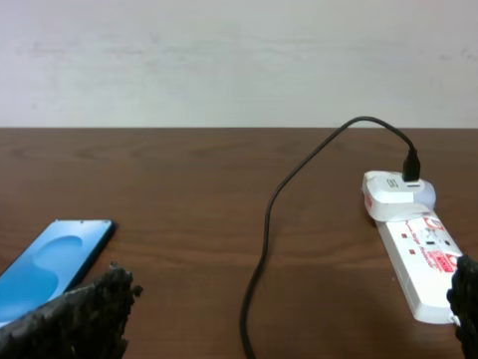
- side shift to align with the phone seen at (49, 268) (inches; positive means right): -8.8
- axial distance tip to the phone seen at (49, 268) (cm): 16.8
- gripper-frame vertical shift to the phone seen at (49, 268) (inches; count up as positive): -5.3
